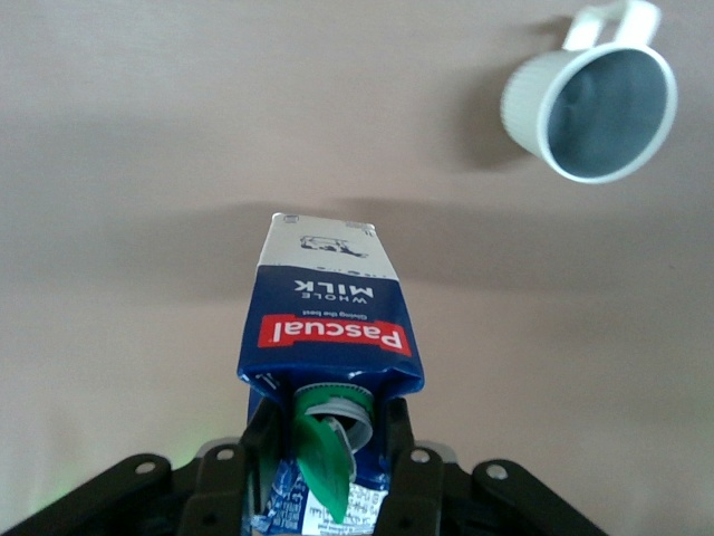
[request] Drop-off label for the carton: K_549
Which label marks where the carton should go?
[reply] The carton should go to the spot labelled K_549.
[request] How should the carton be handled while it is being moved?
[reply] Gently and steadily, without squeezing, to avoid spills.
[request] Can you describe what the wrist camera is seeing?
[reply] A black gripper is holding a blue and white Pascual milk carton with its green cap flipped open. A white mug sits in the upper right on a plain, light beige surface. Soft shadows fall across the surface.
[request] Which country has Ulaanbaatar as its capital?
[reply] Mongolia
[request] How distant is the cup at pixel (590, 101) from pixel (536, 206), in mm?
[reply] Just about 95 mm.
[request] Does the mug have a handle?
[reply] Yes, it does.
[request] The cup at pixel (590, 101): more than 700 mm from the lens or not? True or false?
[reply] False.
